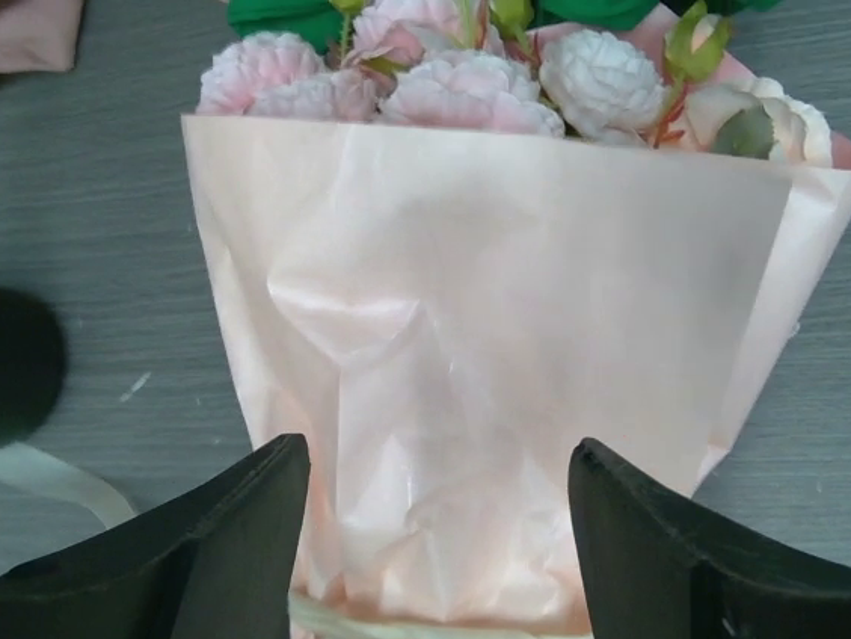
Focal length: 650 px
- Is the tool tip left of the flower seen at <598, 76>? Answer yes or no.
= yes
- Ignoring left-right and up-down, how far ahead of the fingers along the approach axis is the flower seen at <598, 76> (centimetres)? Digits only.
= 17.1
